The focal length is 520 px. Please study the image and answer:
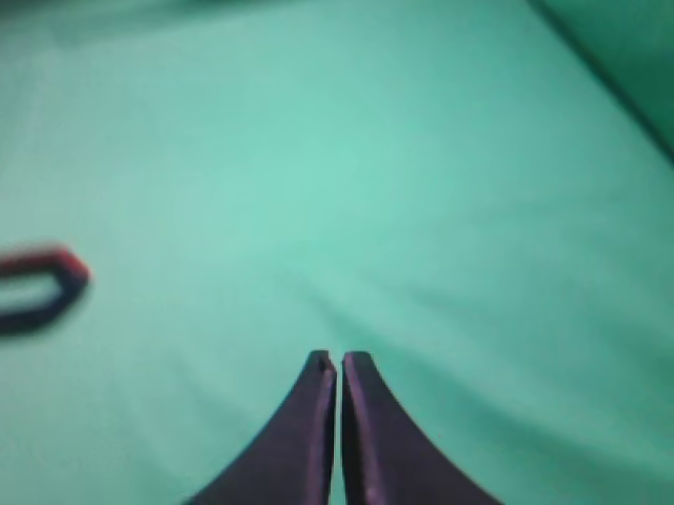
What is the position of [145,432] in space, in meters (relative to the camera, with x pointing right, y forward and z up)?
(-0.124, 0.335, -0.129)

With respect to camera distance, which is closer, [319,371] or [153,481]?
[319,371]

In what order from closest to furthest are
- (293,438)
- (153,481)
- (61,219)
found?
(293,438)
(153,481)
(61,219)

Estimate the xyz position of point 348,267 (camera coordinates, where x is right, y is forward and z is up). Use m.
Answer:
(0.006, 0.382, -0.026)

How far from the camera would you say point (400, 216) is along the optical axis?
404 millimetres

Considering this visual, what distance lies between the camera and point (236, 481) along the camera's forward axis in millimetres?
67

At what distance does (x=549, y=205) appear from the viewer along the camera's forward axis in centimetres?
39.7

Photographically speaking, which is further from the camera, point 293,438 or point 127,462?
point 127,462

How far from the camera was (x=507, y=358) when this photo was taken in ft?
1.108

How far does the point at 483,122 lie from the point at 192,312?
28.9cm

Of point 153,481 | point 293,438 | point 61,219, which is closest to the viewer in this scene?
point 293,438

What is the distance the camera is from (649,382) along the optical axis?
1.057ft

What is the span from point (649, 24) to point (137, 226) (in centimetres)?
43.0

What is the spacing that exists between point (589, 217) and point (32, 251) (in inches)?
17.25

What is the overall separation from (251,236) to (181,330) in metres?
0.088

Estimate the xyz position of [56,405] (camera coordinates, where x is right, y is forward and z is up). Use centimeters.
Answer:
(-19.1, 35.3, -11.7)

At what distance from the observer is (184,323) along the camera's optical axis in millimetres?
373

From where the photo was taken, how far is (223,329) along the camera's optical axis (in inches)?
14.43

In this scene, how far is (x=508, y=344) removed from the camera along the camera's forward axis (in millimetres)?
342

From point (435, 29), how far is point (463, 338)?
328mm

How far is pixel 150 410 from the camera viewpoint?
34.2 centimetres

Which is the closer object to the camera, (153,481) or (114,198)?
(153,481)

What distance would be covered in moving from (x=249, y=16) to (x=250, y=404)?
399 millimetres
